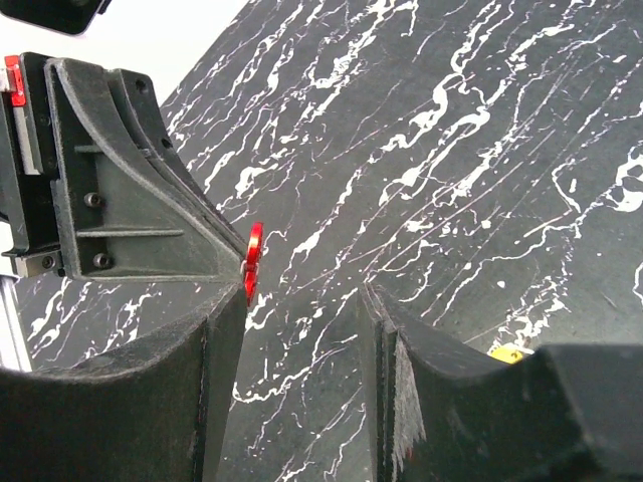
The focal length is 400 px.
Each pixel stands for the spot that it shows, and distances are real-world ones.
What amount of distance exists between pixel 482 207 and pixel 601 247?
8.3 centimetres

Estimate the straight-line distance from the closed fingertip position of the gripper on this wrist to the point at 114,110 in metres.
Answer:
0.121

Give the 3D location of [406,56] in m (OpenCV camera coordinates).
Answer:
(0.086, -0.193, 0.403)

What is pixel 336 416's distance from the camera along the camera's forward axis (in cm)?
29.8

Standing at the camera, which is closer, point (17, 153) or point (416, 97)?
point (17, 153)

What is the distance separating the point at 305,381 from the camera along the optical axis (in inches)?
12.59

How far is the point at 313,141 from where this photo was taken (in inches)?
16.45

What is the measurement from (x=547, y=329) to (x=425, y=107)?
0.221 meters

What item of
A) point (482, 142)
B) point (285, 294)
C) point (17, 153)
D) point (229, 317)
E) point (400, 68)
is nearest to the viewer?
point (229, 317)

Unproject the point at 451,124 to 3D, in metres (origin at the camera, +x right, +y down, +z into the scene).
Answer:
(0.115, -0.107, 0.349)

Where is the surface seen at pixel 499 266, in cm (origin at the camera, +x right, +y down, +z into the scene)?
(12.9, 1.6, 28.5)

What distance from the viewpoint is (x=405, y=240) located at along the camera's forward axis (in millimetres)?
327

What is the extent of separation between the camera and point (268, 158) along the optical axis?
43.9cm

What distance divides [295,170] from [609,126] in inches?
10.63

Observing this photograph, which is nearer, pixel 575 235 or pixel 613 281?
pixel 613 281

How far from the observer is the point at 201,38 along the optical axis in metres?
0.601

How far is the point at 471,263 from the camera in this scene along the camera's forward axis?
295mm

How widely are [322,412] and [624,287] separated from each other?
22.4 centimetres

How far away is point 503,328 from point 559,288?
0.147 feet

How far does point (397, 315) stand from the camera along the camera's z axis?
10.4cm

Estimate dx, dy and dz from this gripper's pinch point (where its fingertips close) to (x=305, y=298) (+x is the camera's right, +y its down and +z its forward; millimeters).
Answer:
(-6, 31, 199)

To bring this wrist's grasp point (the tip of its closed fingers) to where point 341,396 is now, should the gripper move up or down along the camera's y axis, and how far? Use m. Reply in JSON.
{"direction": "down", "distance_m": 0.099}

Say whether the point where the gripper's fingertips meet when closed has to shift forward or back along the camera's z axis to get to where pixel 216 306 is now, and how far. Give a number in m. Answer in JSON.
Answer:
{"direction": "back", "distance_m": 0.038}

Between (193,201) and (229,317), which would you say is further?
(193,201)

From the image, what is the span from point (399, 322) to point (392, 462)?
0.103 ft

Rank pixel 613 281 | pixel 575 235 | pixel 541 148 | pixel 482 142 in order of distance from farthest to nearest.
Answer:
pixel 482 142 > pixel 541 148 > pixel 575 235 > pixel 613 281

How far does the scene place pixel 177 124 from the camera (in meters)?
0.552
